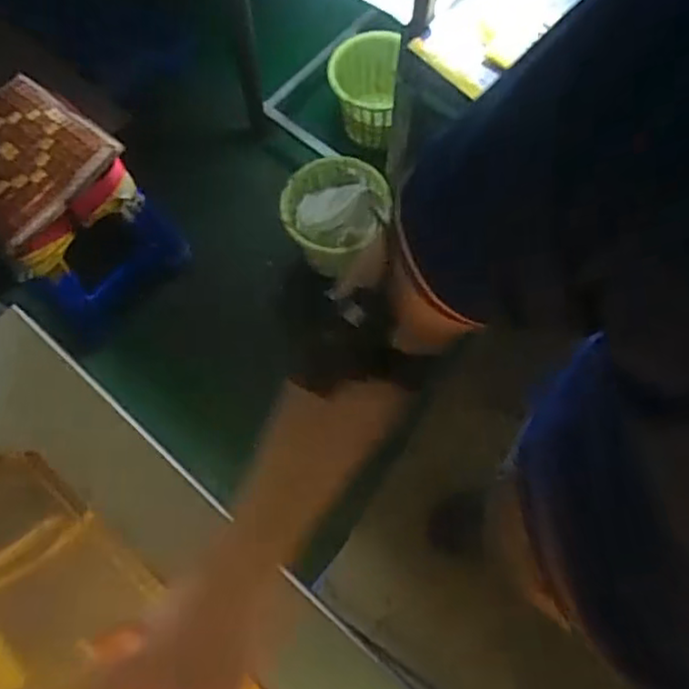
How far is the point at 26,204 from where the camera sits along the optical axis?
1248 millimetres

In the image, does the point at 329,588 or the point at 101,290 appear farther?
the point at 101,290

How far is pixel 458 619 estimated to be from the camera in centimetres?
130.5

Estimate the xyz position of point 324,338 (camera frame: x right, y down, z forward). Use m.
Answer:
(-0.059, -0.019, 1.907)

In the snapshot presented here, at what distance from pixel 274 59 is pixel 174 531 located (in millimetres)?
1402

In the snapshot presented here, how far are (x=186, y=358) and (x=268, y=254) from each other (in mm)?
352

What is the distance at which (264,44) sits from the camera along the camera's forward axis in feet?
5.43

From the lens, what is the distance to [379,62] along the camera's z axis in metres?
1.87

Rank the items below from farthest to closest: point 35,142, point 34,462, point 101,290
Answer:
point 101,290
point 35,142
point 34,462

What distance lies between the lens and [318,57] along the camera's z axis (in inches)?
69.93

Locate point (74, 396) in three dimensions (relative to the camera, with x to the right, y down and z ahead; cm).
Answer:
(-25.8, 5.0, 63.7)

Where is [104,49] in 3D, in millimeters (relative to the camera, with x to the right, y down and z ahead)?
(-665, -818, 1767)

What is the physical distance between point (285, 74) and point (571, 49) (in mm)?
1607

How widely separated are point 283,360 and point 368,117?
0.71 metres

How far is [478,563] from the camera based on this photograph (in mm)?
1326

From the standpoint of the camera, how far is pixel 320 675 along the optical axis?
2.045 ft

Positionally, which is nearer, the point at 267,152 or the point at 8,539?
the point at 8,539

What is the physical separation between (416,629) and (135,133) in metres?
1.43

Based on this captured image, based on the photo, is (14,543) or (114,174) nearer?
(14,543)

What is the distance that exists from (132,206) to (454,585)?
1032 mm

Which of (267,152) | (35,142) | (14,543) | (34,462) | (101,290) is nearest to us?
(34,462)

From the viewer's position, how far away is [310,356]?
6.296 feet

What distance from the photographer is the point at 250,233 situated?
1700 millimetres
